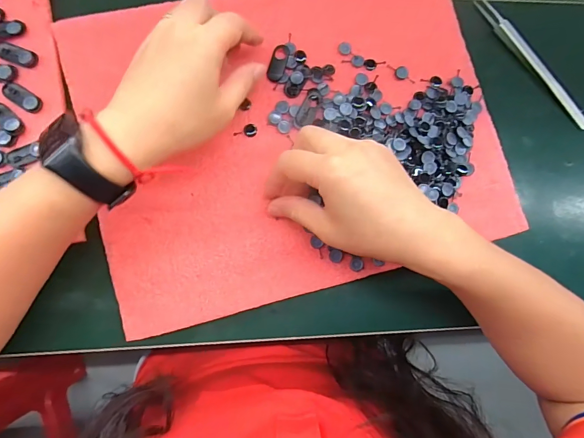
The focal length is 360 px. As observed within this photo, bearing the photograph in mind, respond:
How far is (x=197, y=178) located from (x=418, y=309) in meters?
0.214

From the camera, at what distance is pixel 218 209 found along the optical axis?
29.1 centimetres

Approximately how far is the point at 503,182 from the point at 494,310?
12.0 cm

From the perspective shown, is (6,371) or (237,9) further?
(6,371)

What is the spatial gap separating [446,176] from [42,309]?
0.333m

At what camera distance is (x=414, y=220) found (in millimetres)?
224

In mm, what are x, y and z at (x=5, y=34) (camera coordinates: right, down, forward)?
(-227, -146, 287)

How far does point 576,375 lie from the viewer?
0.252 metres

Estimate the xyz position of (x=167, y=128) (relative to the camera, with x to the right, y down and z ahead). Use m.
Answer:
(-0.076, -0.055, 0.223)

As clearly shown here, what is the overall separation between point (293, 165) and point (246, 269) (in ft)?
0.314

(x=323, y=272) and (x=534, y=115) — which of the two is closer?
(x=323, y=272)

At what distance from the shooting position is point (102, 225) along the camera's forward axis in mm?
281

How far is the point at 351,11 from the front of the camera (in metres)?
0.321

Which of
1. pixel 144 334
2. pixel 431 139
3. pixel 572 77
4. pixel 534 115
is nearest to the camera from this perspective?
pixel 144 334

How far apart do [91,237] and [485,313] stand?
1.009ft

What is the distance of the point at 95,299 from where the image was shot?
11.06 inches

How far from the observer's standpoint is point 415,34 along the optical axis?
32.5 centimetres

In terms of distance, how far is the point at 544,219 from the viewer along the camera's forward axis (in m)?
0.326

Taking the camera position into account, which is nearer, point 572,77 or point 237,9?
point 237,9

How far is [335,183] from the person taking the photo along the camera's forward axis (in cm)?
22.6

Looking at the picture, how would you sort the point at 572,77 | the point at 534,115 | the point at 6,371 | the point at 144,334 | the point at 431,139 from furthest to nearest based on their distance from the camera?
the point at 6,371
the point at 572,77
the point at 534,115
the point at 431,139
the point at 144,334

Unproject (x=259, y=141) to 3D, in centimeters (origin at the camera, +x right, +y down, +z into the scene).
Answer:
(-2.7, -6.5, 30.2)

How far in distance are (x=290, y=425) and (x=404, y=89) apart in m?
0.281
